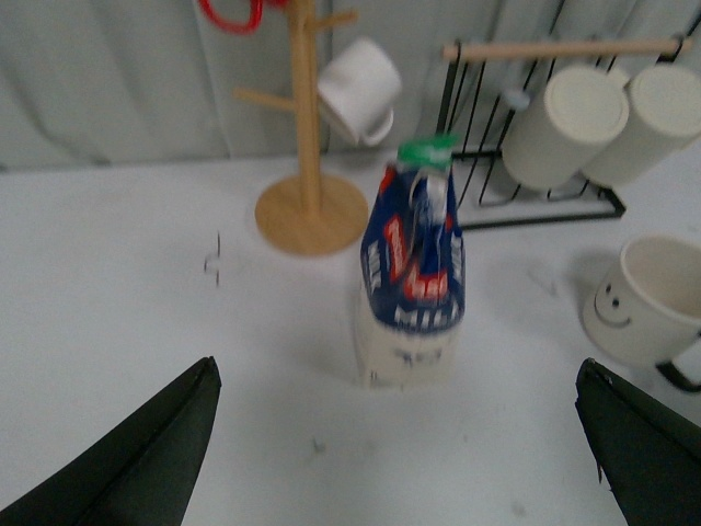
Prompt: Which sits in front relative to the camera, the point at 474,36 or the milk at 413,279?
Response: It's the milk at 413,279.

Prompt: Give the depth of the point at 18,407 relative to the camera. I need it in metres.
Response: The depth is 0.351 metres.

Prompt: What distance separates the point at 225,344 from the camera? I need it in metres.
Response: Roughly 0.389 metres.

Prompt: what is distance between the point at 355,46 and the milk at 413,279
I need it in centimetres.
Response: About 25.1 centimetres, straight-line.

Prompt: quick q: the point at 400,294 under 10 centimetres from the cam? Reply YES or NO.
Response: NO.

